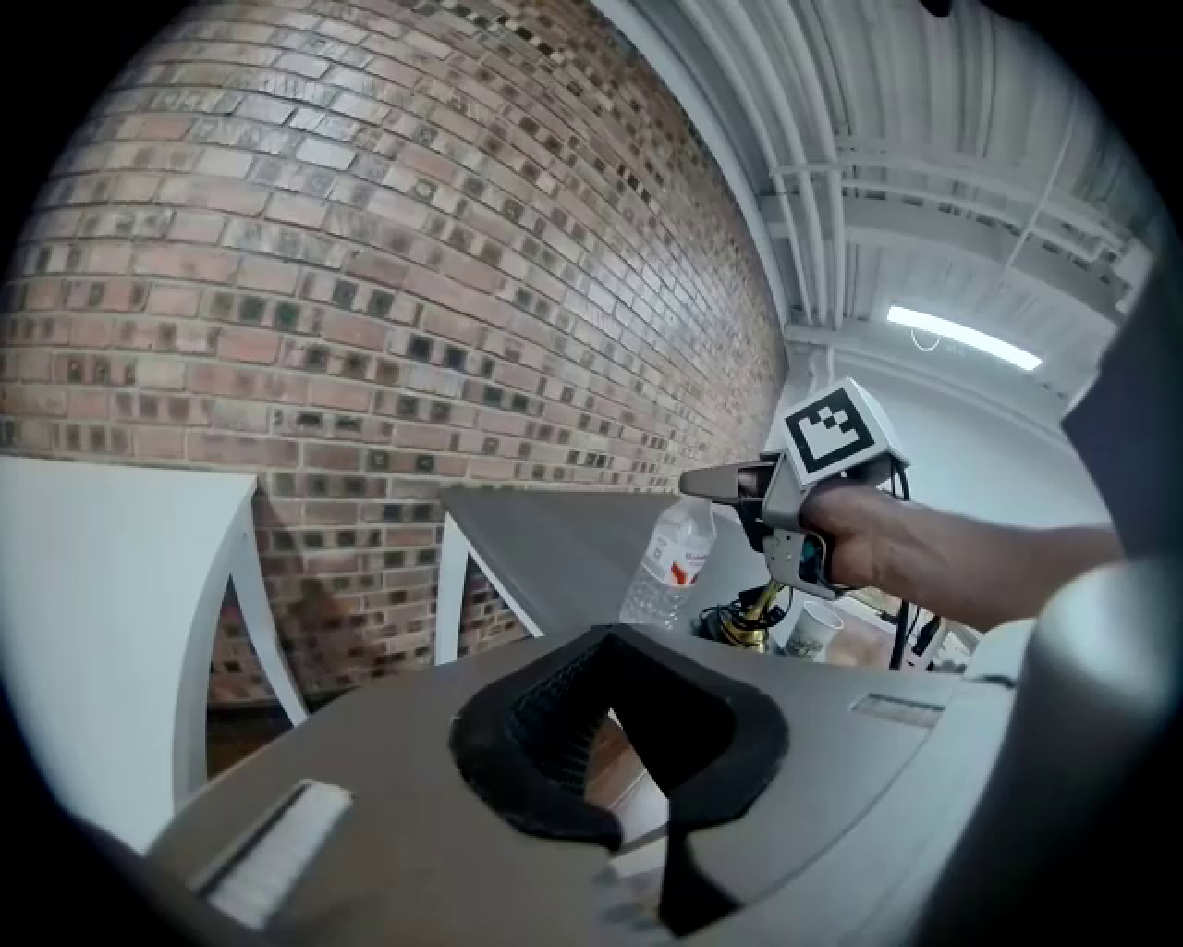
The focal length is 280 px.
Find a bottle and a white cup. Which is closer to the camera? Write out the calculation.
Bottle: pixel (679, 544), depth ≈ 29.0 cm
White cup: pixel (819, 622), depth ≈ 32.6 cm
Comparison: 29.0 < 32.6
Closer: bottle
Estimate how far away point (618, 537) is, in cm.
66.8
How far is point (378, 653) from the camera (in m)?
0.59
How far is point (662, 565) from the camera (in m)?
0.30
